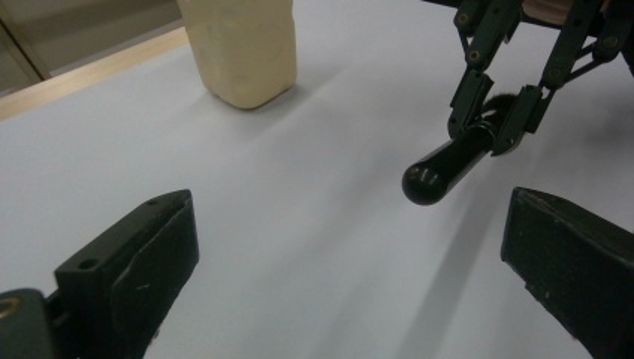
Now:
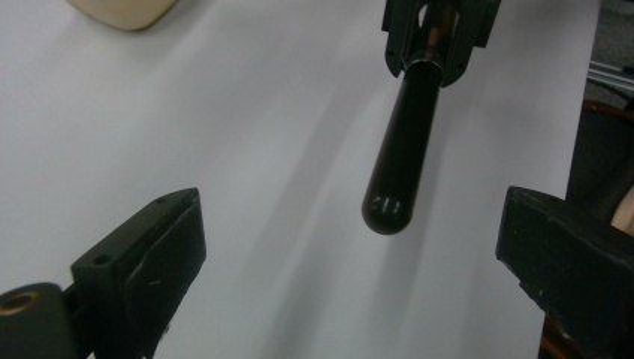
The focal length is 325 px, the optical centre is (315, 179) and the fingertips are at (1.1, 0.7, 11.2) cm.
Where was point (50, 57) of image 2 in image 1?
[178, 120]
